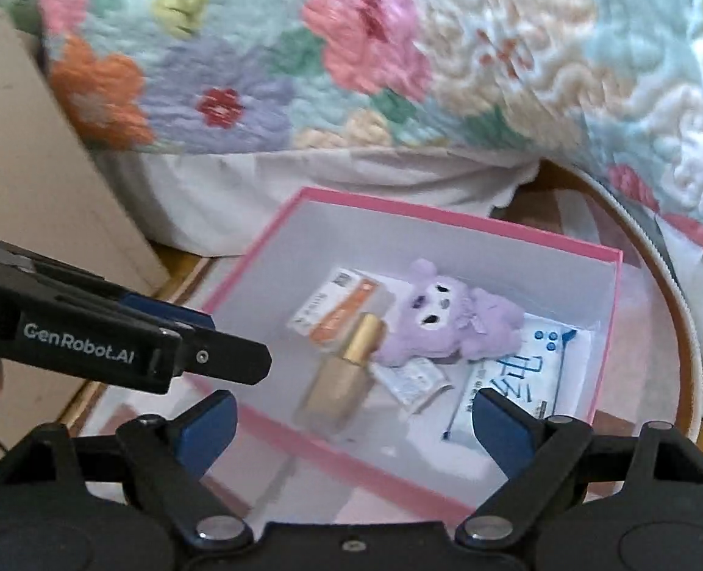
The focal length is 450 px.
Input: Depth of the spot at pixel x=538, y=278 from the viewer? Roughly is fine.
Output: 34 centimeters
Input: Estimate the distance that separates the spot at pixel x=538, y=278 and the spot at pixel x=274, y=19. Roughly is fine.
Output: 32 centimeters
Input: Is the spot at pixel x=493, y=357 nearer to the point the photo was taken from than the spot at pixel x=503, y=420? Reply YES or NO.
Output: NO
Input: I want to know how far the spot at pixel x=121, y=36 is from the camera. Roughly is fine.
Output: 35 centimeters
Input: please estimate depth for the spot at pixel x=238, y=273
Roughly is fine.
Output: 36 centimeters
